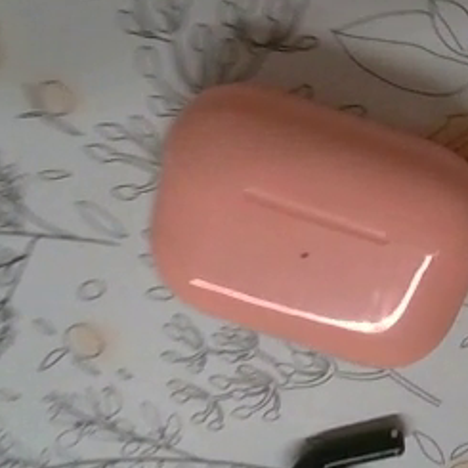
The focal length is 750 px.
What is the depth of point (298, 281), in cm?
13.0
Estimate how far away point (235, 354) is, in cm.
16.5
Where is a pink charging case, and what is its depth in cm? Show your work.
Location: (321, 228)
Opposite edges: (278, 337), (352, 115)
Size in pixels = √((352 − 278)² + (337 − 115)²) = 234 px
Real size ≈ 4.2 cm
Distance = focal length × real size / size in pixels = 750 × 4.2 / 234 = 13.5 cm
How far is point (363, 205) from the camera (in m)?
0.123
